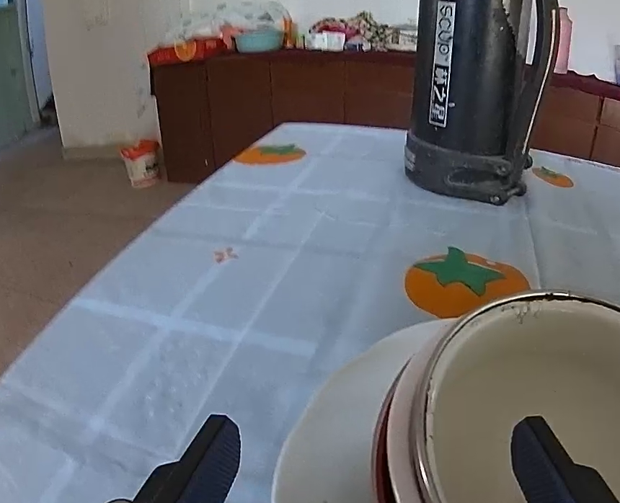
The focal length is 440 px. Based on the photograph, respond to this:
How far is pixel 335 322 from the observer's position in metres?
0.267

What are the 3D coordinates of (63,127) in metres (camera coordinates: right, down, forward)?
(-2.244, -1.159, 3.465)

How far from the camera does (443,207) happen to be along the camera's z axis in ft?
1.308

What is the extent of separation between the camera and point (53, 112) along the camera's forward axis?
4.847 meters

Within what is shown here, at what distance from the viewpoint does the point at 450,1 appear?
13.22 inches

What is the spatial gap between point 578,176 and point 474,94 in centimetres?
22.6

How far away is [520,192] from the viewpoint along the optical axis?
42.1 cm

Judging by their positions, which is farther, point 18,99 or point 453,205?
point 18,99

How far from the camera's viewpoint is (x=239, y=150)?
2.510 m

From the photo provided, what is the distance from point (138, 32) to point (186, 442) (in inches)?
129.18

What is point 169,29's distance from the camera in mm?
2483

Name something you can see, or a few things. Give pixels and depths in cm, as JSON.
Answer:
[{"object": "flowered plate", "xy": [333, 500], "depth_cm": 13.2}]

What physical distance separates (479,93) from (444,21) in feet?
0.244

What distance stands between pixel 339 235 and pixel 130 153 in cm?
281.4

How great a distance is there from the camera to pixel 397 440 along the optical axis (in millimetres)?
92

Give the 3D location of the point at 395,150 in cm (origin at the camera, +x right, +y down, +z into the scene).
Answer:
(10.5, -13.0, 54.6)

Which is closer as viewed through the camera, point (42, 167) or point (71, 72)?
point (71, 72)

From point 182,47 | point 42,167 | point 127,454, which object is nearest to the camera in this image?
point 127,454
